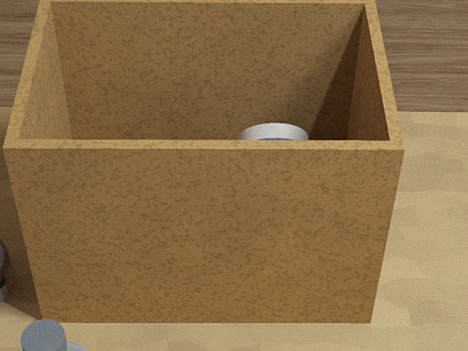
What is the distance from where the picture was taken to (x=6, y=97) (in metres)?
2.04

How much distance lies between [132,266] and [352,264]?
18.8 centimetres

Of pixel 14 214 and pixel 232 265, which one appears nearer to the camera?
pixel 232 265

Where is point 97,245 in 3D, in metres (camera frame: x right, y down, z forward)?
(-0.113, 0.058, 0.757)

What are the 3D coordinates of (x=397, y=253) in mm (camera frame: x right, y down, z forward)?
(161, 77, 897)

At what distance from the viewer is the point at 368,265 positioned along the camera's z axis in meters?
0.78

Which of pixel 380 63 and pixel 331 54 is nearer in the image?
pixel 380 63

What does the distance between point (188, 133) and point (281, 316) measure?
216 mm

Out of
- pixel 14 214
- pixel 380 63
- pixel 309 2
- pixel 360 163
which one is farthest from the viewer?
pixel 14 214

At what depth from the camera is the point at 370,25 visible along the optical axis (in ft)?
2.60

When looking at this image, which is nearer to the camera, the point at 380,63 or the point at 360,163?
the point at 360,163

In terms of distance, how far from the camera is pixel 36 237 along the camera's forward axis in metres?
0.75

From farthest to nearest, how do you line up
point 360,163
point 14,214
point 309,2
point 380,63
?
1. point 14,214
2. point 309,2
3. point 380,63
4. point 360,163

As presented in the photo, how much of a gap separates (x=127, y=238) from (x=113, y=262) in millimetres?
34

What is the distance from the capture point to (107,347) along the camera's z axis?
81.6 cm

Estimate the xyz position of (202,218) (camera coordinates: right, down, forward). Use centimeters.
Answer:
(-2.5, 3.4, 73.4)

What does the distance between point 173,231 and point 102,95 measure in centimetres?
20.6

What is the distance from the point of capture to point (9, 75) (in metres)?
2.10

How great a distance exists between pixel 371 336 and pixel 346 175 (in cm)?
19.7

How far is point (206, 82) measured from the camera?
0.88 metres

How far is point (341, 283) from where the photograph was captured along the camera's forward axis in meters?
0.80

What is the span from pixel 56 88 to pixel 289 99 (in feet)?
0.74

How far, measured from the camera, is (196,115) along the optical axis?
909 millimetres
